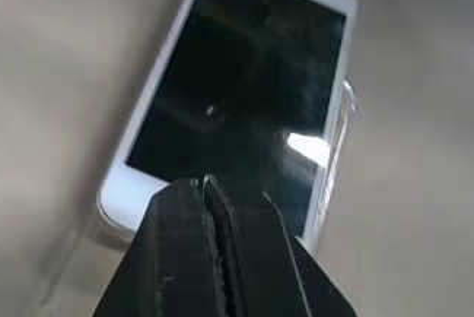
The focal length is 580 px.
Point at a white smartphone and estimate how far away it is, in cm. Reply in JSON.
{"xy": [244, 85], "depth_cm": 17.3}
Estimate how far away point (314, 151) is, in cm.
16.7
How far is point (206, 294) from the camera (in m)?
0.064
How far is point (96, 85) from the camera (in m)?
0.170
